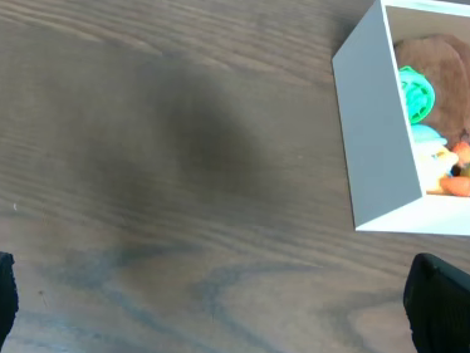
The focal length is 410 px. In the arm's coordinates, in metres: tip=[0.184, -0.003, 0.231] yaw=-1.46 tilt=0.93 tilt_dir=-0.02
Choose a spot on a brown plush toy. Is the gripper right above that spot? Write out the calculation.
Brown plush toy: pixel (437, 55)
Spot straight below the gripper: (150, 316)
Offset right in the image ≈ 0.236 m
Offset up in the image ≈ 0.210 m
Image right, in the arm's axes = (cos(yaw), sin(yaw)) = (cos(-1.46), sin(-1.46)) = (0.111, -0.994)
Image up, in the arm's axes = (-sin(yaw), cos(yaw)) = (0.994, 0.111)
Move = offset right * image right + offset up * image up = 0.236 * (0.111, -0.994) + 0.210 * (0.994, 0.111) = (0.235, -0.211) m
Target = tip + move = (0.184, -0.003) + (0.235, -0.211) = (0.419, -0.214) m
Length of the move = sqrt(0.235^2 + (-0.211)^2) = 0.316 m
Lined up (within 0.02 m)? 0.316 >= 0.02, so no
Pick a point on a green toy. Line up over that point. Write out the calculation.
Green toy: pixel (416, 87)
Spot straight below the gripper: (150, 316)
Offset right in the image ≈ 0.208 m
Offset up in the image ≈ 0.176 m
Image right, in the arm's axes = (cos(yaw), sin(yaw)) = (cos(-1.46), sin(-1.46)) = (0.111, -0.994)
Image up, in the arm's axes = (-sin(yaw), cos(yaw)) = (0.994, 0.111)
Move = offset right * image right + offset up * image up = 0.208 * (0.111, -0.994) + 0.176 * (0.994, 0.111) = (0.198, -0.187) m
Target = tip + move = (0.184, -0.003) + (0.198, -0.187) = (0.382, -0.190) m
Length of the move = sqrt(0.198^2 + (-0.187)^2) = 0.272 m
Lined up to begin with (within 0.02 m)? 0.272 >= 0.02, so no
